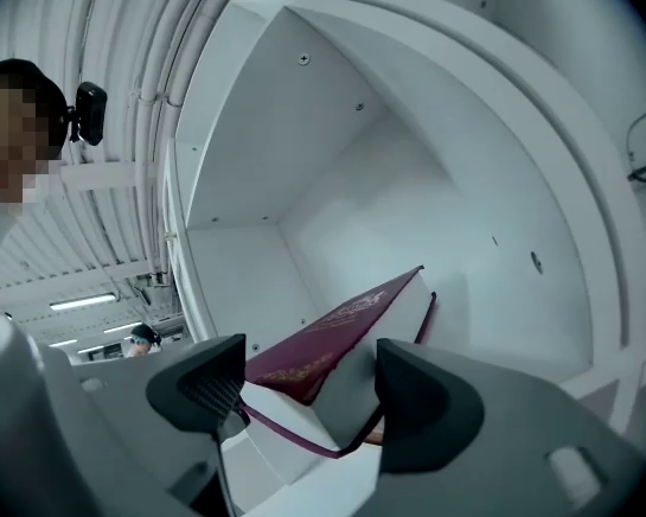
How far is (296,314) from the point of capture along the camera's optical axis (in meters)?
0.40

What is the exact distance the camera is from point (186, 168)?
0.35 metres

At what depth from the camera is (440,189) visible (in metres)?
0.23

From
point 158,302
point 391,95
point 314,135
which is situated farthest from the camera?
point 158,302

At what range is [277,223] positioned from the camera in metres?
0.47

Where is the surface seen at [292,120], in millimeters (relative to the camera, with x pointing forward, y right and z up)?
(205, -40, 189)

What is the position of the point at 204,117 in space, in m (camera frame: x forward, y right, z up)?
(0.343, -0.311, 0.375)

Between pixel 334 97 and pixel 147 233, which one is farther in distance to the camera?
pixel 147 233

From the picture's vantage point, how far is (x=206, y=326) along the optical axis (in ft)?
0.87

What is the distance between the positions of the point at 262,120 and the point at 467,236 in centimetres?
32.1

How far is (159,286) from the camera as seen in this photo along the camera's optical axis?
2.37 metres

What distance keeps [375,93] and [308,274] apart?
0.39 metres

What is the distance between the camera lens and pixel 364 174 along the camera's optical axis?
30.1cm

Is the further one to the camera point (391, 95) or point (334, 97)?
point (334, 97)

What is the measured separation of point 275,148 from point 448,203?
27.1cm

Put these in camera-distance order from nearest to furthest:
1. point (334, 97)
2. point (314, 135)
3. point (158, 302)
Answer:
point (334, 97) → point (314, 135) → point (158, 302)

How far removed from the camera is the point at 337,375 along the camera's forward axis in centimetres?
7.0

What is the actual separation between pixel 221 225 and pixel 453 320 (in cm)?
48.0

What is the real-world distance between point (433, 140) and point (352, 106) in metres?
0.14

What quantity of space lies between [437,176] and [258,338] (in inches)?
16.26

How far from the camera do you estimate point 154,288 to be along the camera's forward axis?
2619 mm

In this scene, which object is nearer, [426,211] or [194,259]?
[426,211]

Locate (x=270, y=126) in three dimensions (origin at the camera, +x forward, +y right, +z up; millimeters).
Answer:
(200, -68, 177)
